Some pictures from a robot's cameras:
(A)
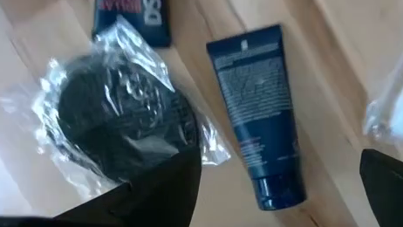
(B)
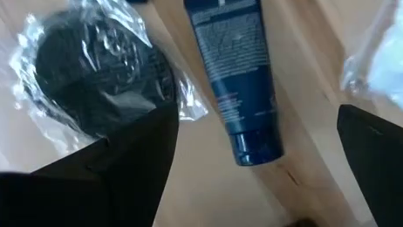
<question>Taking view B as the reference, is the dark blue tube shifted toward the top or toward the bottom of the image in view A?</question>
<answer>toward the bottom</answer>
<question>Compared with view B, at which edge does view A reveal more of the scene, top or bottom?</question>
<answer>top</answer>
